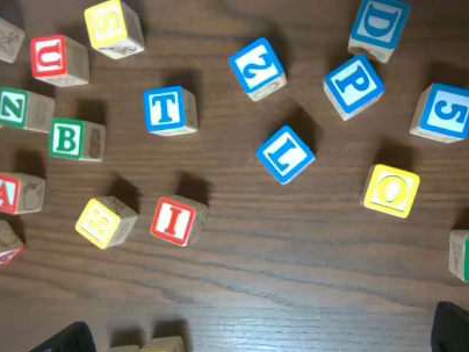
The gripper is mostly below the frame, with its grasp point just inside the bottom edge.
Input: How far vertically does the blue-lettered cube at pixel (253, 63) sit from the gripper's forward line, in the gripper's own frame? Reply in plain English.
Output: In the wrist camera image, the vertical offset of the blue-lettered cube at pixel (253, 63) from the gripper's pointing line is 2.1 inches up.
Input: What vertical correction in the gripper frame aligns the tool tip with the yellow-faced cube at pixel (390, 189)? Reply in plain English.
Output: The TCP, moving up or down in gripper coordinates to center on the yellow-faced cube at pixel (390, 189), needs to go 0.9 inches down.
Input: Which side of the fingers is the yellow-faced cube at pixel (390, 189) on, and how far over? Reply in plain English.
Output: Centering the tool tip on the yellow-faced cube at pixel (390, 189) calls for a sideways translation of 3.6 inches right.
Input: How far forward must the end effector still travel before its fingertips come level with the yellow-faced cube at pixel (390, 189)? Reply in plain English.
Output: The along-axis distance from the fingertips to the yellow-faced cube at pixel (390, 189) works out to 6.3 inches.
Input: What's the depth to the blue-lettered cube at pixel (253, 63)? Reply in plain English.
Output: Measured from the camera, the blue-lettered cube at pixel (253, 63) is 10.2 inches away.
